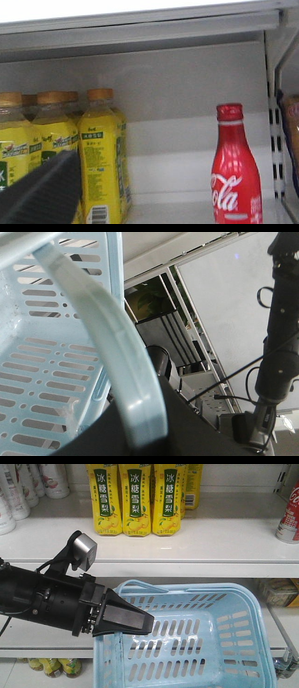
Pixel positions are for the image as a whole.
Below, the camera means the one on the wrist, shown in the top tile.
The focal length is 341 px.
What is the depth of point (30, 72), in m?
0.635
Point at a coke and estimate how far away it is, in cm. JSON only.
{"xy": [238, 186], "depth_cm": 35.0}
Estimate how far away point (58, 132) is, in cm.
47.2
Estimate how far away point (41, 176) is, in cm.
9.4
